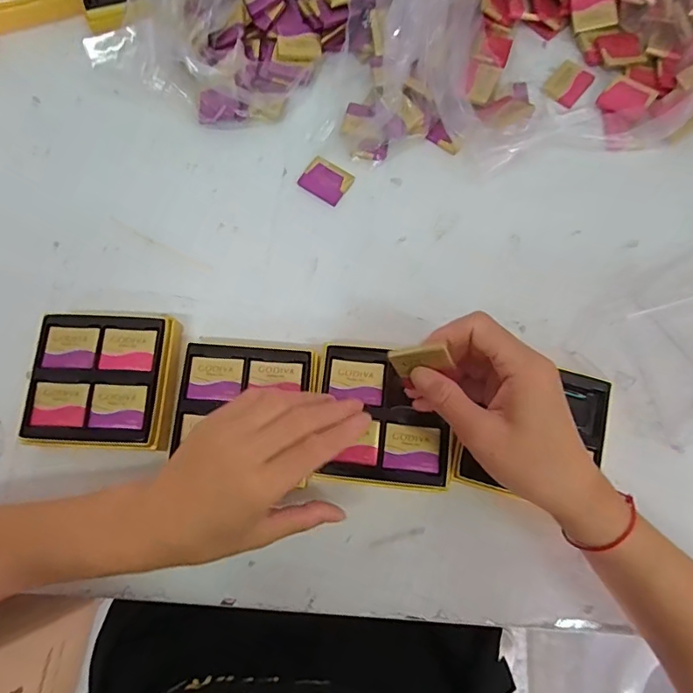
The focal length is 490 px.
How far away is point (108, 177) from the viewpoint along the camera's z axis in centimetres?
42.3

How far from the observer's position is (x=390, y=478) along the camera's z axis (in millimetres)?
336

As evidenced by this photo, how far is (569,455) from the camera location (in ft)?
0.88

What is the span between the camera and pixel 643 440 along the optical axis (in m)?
0.36

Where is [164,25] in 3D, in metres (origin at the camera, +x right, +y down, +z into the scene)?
(-0.153, -0.270, 0.409)

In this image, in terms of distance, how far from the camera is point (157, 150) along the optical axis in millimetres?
431

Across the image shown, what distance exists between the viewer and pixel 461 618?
13.20 inches

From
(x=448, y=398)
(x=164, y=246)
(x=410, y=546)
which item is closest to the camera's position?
(x=448, y=398)

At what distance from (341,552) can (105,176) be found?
369 mm

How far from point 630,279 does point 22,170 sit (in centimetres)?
52.5

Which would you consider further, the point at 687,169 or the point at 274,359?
the point at 687,169

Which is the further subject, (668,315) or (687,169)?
(687,169)

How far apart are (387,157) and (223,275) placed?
17.6 cm

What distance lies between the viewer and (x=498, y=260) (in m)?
0.40

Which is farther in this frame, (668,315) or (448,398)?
(668,315)

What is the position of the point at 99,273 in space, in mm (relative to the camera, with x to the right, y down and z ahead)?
(-205, -61, 402)

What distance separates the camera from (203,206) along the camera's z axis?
0.42 meters

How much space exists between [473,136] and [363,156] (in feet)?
0.31

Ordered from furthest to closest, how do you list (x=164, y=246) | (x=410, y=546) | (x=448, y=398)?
(x=164, y=246) > (x=410, y=546) > (x=448, y=398)

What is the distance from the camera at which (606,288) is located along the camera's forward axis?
390mm

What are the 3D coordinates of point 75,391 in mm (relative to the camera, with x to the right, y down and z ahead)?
(-195, 32, 350)

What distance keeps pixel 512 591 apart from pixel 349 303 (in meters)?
0.24

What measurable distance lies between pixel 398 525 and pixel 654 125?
388 mm
